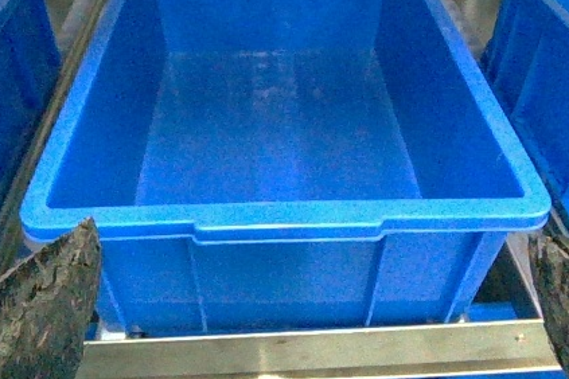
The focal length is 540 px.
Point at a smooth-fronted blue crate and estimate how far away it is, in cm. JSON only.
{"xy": [288, 149], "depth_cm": 65.3}
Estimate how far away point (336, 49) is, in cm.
80.7
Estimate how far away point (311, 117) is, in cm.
69.7
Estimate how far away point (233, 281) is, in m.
0.397
